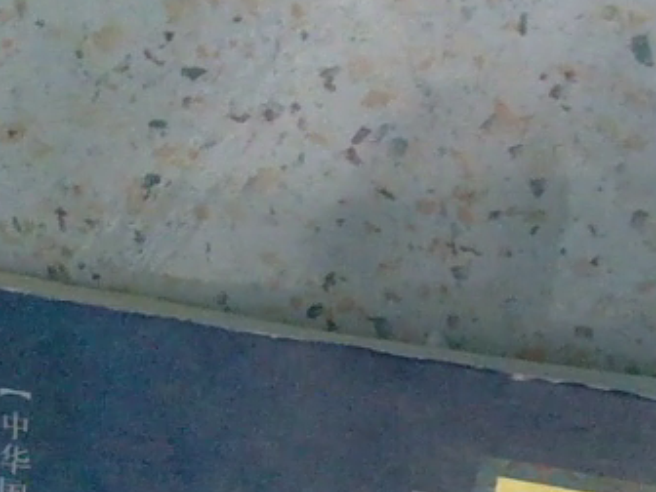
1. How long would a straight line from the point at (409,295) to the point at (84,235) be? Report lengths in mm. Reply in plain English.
The distance of the point at (409,295) from the point at (84,235) is about 50 mm.
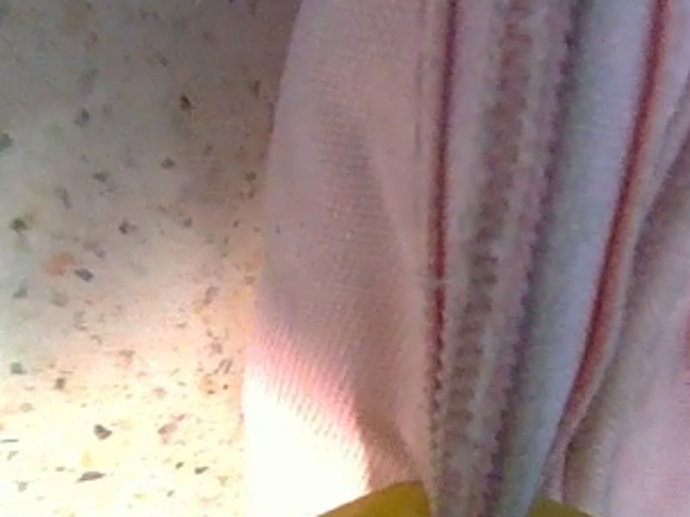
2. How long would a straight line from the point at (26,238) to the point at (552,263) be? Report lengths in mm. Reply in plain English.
The distance of the point at (26,238) from the point at (552,263) is about 71 mm.
